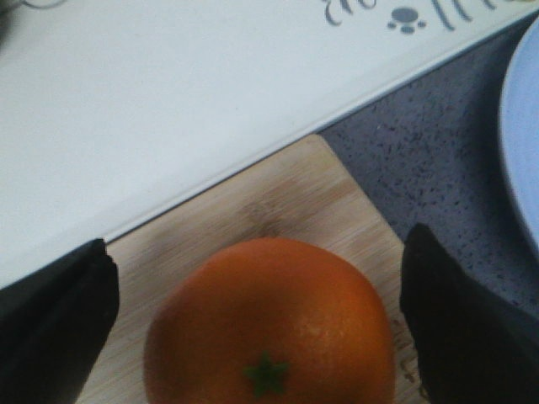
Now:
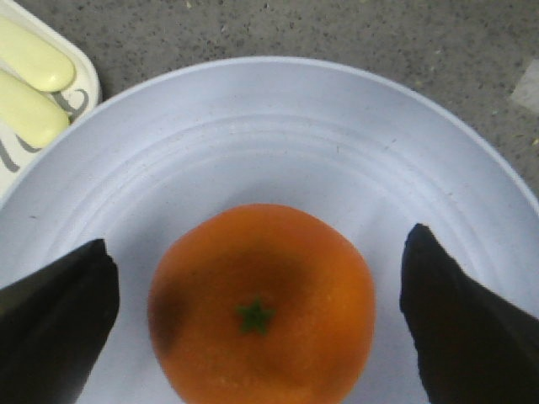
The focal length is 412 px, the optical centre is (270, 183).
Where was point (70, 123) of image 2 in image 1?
out of view
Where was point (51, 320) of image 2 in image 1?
on the gripper
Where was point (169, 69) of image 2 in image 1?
out of view
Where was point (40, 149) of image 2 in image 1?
out of view
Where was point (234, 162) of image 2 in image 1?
out of view
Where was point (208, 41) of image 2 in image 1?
out of view
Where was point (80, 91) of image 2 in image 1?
out of view
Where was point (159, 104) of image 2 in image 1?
out of view
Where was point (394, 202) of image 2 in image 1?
out of view
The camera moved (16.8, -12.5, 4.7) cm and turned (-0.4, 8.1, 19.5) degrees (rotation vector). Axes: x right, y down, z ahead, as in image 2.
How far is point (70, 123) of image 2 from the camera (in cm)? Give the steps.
In image 1: out of view, so can't triangulate
Depth ~ 19.8 cm
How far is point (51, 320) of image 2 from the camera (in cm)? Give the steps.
In image 1: it moves with the camera, so can't triangulate
Depth ~ 7.5 cm
